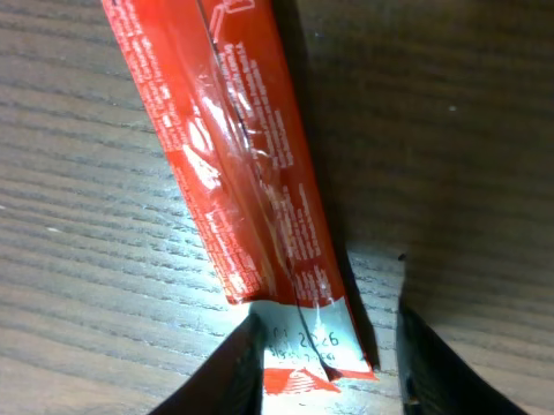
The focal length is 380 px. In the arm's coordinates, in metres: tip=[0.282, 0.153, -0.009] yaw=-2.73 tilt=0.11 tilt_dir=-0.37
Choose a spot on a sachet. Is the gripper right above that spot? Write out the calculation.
Sachet: pixel (244, 173)
Spot straight below the gripper: (320, 343)
Error right in the picture: about -0.016 m
Error up in the picture: about 0.045 m
Picture right, in the arm's axes = (cos(yaw), sin(yaw)) = (cos(-2.73), sin(-2.73)) = (-0.916, -0.400)
Picture up, in the arm's axes = (-sin(yaw), cos(yaw)) = (0.400, -0.916)
Move = error right * picture right + error up * picture up = -0.016 * (-0.916, -0.400) + 0.045 * (0.400, -0.916) = (0.033, -0.035) m
Goal = tip + move = (0.282, 0.153) + (0.033, -0.035) = (0.315, 0.118) m
Length of the move = sqrt(0.033^2 + (-0.035)^2) = 0.048 m
Lined up (within 0.02 m)? 0.048 >= 0.02, so no
